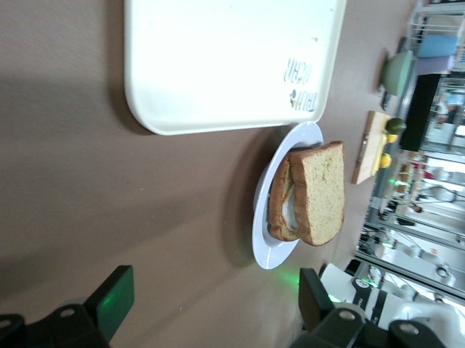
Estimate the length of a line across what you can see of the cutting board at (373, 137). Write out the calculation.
True span ≈ 23.4 cm
Endpoints: (363, 180), (380, 113)
Span in the image = √((380 - 363)² + (180 - 113)²) = 69 px
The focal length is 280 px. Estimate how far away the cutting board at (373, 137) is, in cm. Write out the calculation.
Depth = focal length × true span / span in the image = 280 × 23.4 / 69 = 95.0 cm
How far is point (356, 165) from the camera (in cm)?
89.2
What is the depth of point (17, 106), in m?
0.143
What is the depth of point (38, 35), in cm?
14.3
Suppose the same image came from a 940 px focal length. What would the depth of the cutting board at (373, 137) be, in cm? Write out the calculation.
Depth = focal length × true span / span in the image = 940 × 23.4 / 69 = 318.8 cm
